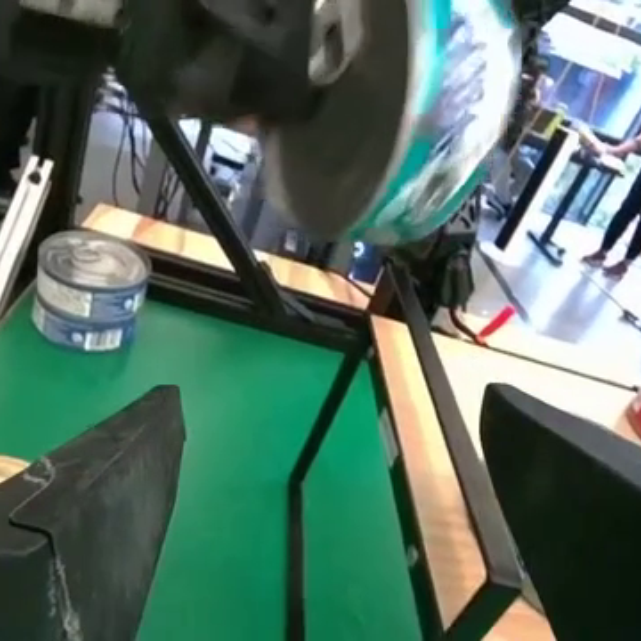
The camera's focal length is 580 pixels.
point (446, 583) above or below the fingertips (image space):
below
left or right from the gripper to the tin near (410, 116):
right
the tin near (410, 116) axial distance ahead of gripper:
5.1 centimetres
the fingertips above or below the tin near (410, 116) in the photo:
below
